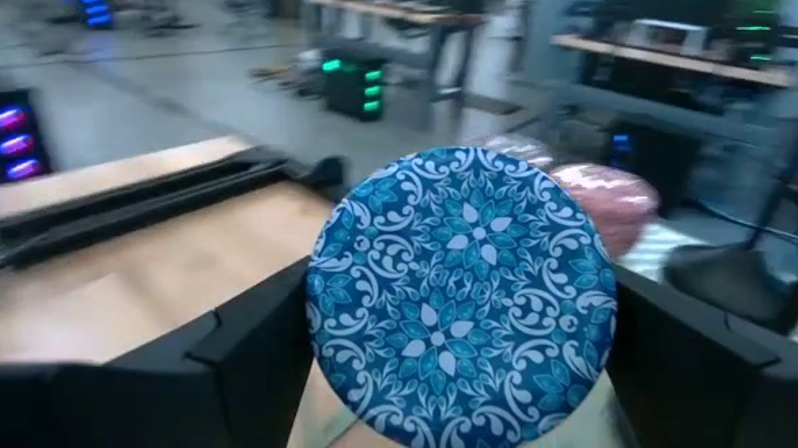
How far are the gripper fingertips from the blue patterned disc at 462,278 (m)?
Close to 0.022 m.
